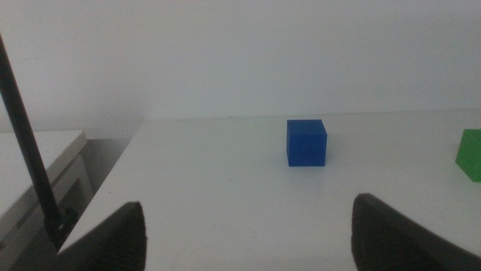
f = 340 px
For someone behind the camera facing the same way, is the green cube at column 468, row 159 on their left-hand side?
No.

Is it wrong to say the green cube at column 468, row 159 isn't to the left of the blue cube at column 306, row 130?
No.

